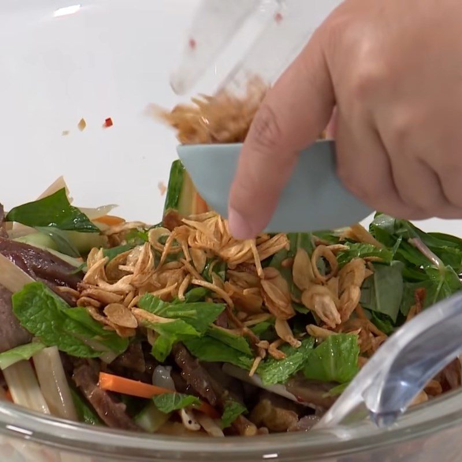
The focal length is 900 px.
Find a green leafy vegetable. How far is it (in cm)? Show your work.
Pixel: (63, 324)
Edge pixels: (12, 296), (121, 353)
Apparent span = √((121 − 12)² + (353 − 296)²) = 123 px
Real span ≈ 4.8 cm
Depth = focal length × real span ÷ apparent span = 900 × 4.8 ÷ 123 = 35.1 cm
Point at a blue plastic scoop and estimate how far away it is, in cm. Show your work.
Pixel: (297, 197)
Edge pixels: (179, 156), (371, 209)
Apparent span = √((371 − 179)² + (209 − 156)²) = 199 px
Real span ≈ 7.0 cm
Depth = focal length × real span ÷ apparent span = 900 × 7.0 ÷ 199 = 31.7 cm
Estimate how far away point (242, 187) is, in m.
0.28
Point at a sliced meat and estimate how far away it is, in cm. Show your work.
Pixel: (102, 399)
Edge pixels: (75, 368), (133, 430)
Apparent span = √((133 − 75)² + (430 − 368)²) = 85 px
Real span ≈ 3.2 cm
Depth = focal length × real span ÷ apparent span = 900 × 3.2 ÷ 85 = 33.9 cm
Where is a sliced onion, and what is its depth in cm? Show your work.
Pixel: (97, 211)
Edge pixels: (82, 213), (117, 206)
Apparent span = √((117 − 82)² + (213 − 206)²) = 36 px
Real span ≈ 1.9 cm
Depth = focal length × real span ÷ apparent span = 900 × 1.9 ÷ 36 = 47.5 cm
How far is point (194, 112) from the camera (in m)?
0.32
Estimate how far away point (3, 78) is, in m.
0.49
